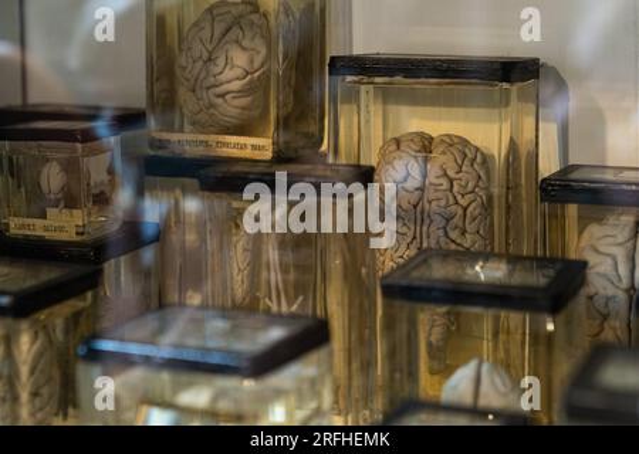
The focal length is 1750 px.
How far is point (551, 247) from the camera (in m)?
1.840
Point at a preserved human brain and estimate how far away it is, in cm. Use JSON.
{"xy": [435, 209], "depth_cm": 186.4}
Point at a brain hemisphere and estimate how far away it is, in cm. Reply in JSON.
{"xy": [409, 193], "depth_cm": 186.9}
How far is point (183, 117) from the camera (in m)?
2.018
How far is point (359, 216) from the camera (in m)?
1.845
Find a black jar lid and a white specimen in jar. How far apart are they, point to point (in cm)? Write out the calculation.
Black jar lid: at (209, 342), depth ~ 164.1 cm
White specimen in jar: at (480, 388), depth ~ 166.7 cm
Offset across the image ~ 26.1 cm
Depth offset = 166.7 - 164.1 = 2.6 cm
Distance = sqrt(offset across the image**2 + depth offset**2) = sqrt(26.1**2 + 2.6**2) = 26.2 cm
